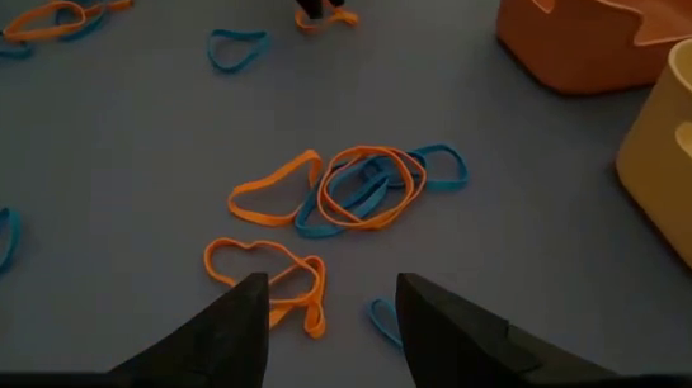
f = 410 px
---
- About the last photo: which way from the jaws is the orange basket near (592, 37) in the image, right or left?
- Right.
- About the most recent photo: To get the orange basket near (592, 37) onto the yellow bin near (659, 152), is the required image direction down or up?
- Down.
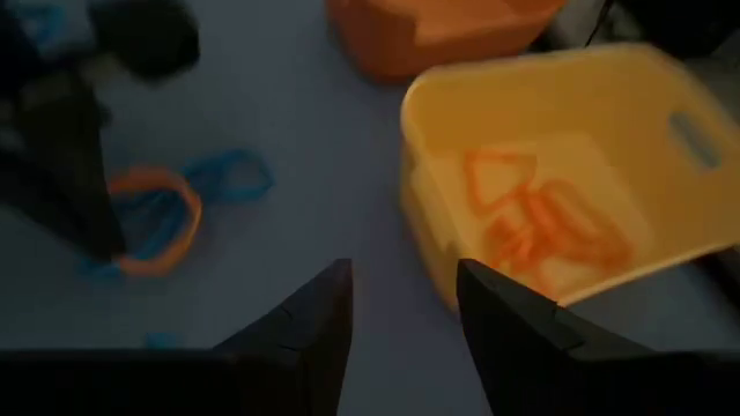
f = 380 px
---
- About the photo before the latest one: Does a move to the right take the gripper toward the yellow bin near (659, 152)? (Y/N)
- Y.
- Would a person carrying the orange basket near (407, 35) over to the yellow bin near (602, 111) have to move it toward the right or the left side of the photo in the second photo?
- Right.
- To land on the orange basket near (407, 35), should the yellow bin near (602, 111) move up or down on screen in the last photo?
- Up.
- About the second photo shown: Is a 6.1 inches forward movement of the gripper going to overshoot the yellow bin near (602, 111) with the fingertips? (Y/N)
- N.
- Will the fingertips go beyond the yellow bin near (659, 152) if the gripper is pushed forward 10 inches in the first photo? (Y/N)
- Y.
